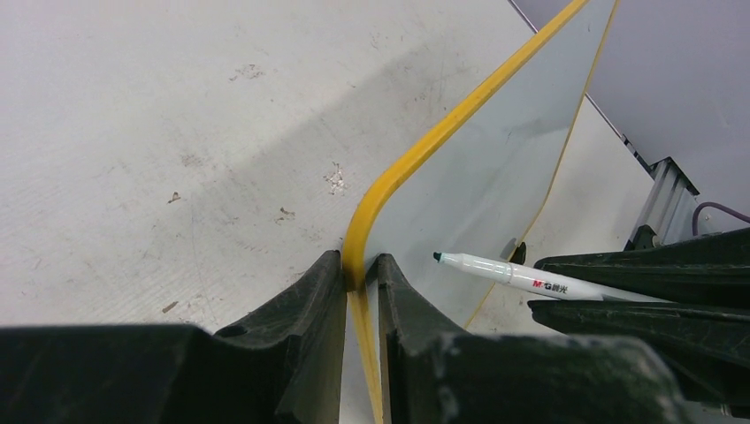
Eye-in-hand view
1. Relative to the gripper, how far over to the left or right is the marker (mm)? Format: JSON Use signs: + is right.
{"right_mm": 76}
